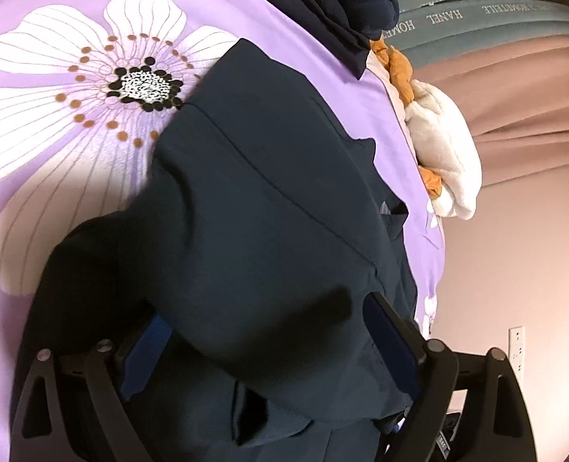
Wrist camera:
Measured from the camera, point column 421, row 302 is 0.617 m away.
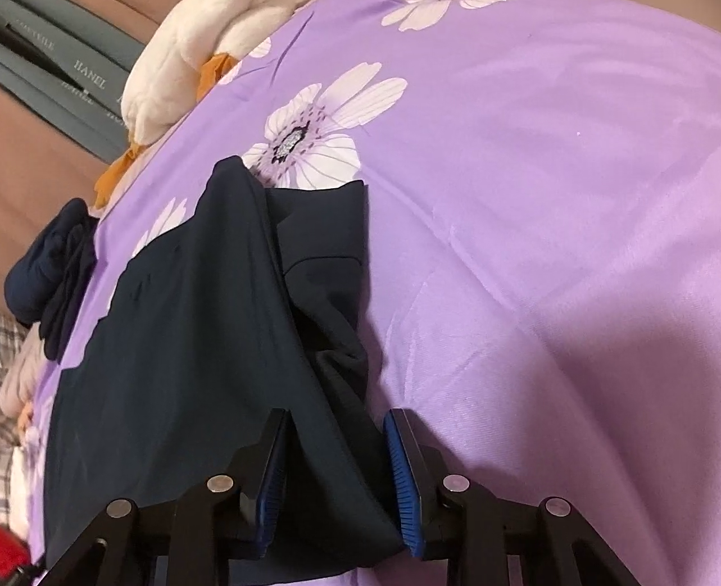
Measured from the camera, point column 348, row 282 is 0.149 m away.
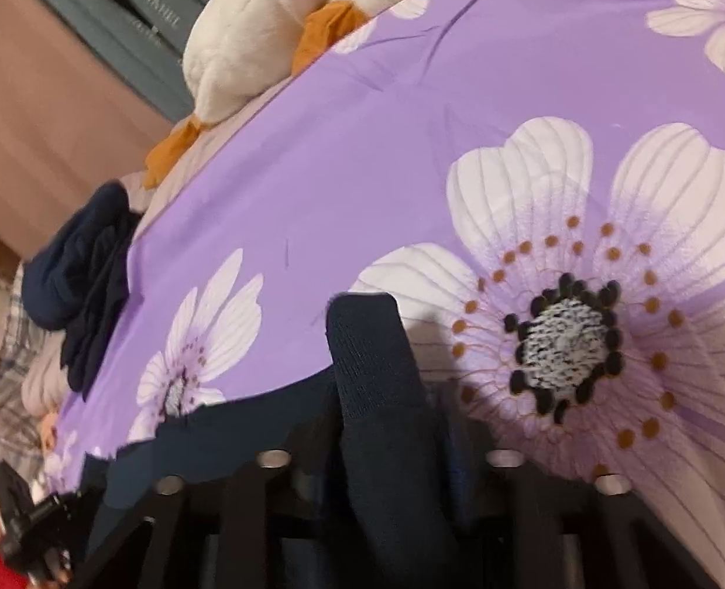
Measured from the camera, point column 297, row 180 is 0.319 m away.
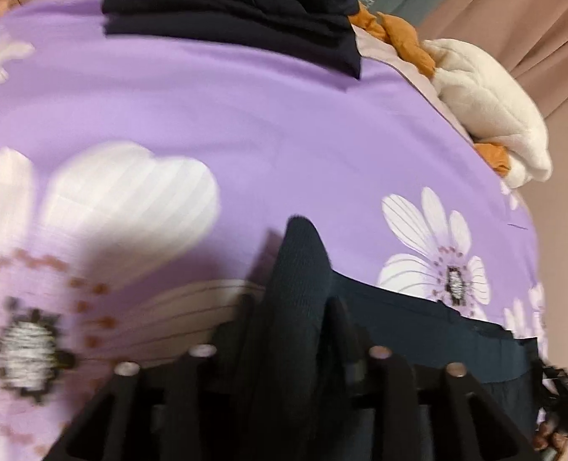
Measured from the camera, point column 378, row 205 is 0.196 m away.
